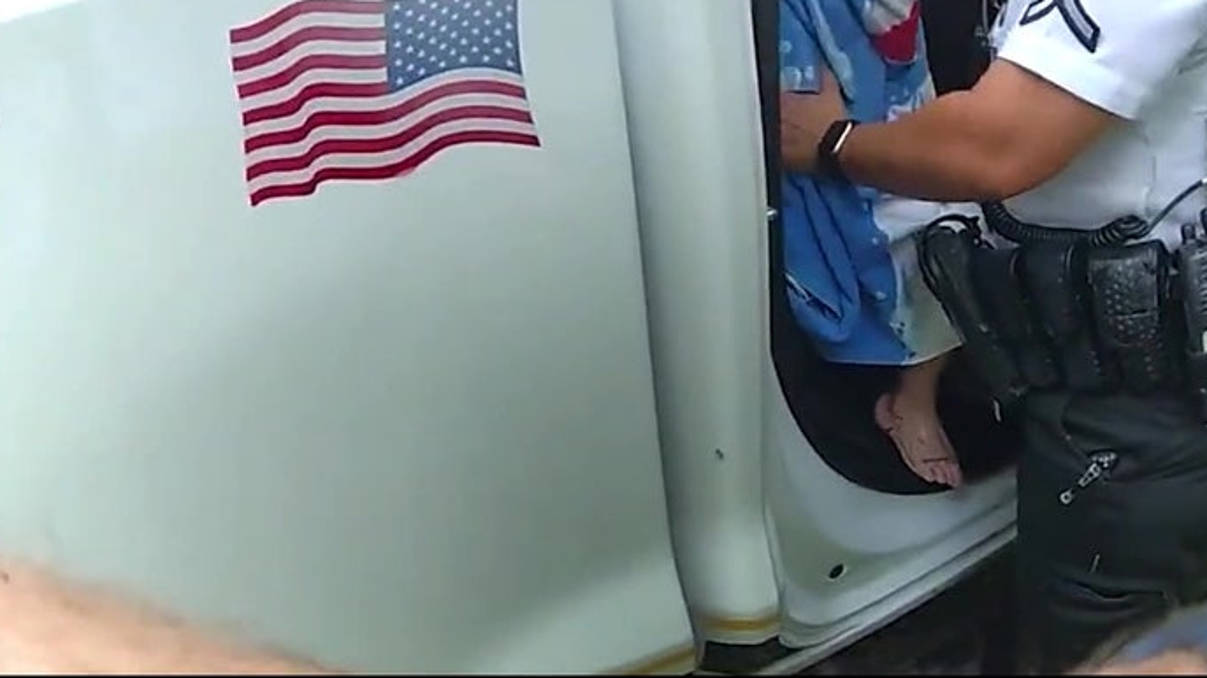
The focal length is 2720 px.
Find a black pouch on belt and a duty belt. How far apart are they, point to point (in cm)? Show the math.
Black pouch on belt: at (970, 304), depth ≈ 281.1 cm
Duty belt: at (1074, 318), depth ≈ 276.1 cm
Offset in the image plane ≈ 10.3 cm
Depth offset = 281.1 - 276.1 = 5.0 cm
Total distance = sqrt(offset in the image plane^2 + depth offset^2) = sqrt(10.3^2 + 5.0^2) = 11.4 cm
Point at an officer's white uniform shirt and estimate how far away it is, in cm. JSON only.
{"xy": [1174, 23], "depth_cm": 254.8}
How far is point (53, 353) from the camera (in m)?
2.100
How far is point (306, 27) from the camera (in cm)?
208.6
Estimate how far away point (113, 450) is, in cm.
206.8
